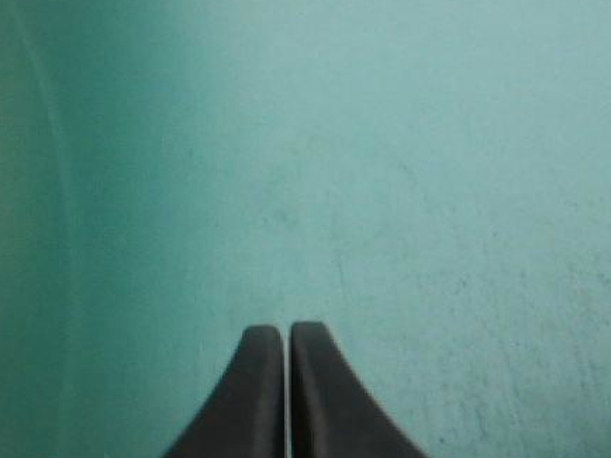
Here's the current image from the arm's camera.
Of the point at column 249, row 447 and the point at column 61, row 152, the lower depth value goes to the point at column 249, row 447.
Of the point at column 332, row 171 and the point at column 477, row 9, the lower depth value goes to the point at column 332, row 171.
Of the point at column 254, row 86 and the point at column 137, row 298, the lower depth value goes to the point at column 137, row 298.
